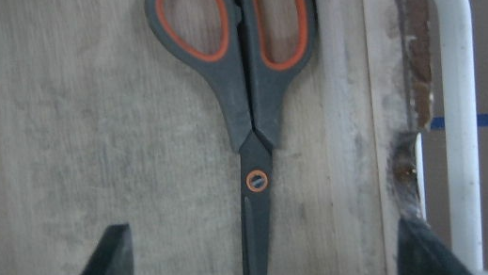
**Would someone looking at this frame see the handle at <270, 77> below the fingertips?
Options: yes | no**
no

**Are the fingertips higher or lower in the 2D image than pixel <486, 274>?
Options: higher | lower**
higher

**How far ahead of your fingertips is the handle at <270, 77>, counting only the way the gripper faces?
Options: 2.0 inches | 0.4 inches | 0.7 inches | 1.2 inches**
2.0 inches

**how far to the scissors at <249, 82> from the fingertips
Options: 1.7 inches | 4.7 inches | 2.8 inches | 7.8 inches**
2.8 inches

